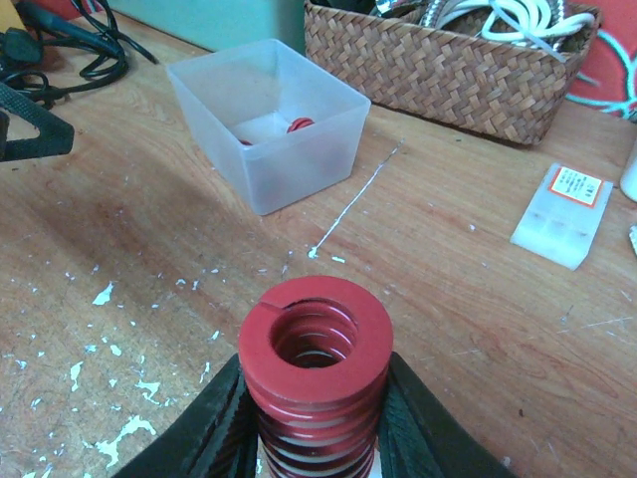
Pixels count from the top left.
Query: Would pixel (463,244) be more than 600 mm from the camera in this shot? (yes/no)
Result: No
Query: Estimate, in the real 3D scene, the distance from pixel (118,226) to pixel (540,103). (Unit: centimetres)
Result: 35.7
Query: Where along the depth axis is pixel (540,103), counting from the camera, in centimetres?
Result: 32.2
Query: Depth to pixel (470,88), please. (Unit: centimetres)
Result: 34.6
